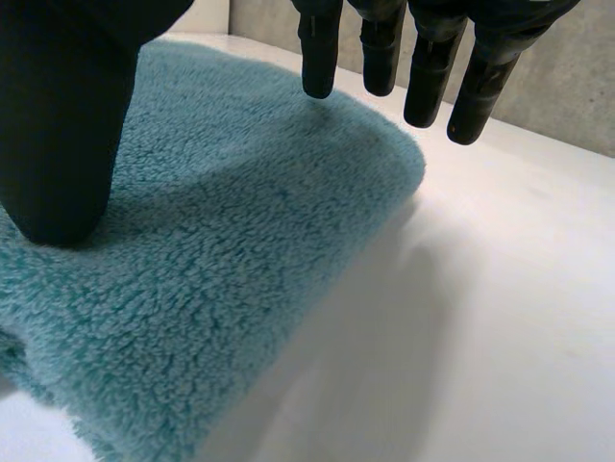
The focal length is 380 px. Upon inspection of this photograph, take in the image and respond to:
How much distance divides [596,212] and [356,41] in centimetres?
46.6

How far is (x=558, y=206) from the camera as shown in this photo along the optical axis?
338mm

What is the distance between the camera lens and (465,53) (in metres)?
0.542

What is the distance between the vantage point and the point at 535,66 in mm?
494

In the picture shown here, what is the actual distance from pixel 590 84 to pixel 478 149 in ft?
0.603

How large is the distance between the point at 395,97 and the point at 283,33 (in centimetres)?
30.2

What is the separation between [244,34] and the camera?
799mm

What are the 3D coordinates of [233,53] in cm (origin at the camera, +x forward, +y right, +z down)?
(65.3, -12.3, -30.2)

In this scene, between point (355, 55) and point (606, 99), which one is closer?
point (606, 99)

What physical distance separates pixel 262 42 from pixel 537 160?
0.575 metres

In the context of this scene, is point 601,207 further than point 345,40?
No

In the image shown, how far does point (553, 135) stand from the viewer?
0.505 m

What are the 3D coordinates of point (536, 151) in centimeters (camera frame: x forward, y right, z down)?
(45.4, 28.1, -9.2)

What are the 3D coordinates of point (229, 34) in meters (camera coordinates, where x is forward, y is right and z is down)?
(0.819, -0.163, -0.421)

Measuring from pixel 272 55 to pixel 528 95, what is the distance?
426mm

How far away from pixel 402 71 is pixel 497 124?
0.181 metres

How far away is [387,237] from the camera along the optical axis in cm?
24.9

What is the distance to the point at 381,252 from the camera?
0.767 ft

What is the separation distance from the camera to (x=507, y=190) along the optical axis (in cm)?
34.7

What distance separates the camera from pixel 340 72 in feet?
2.135
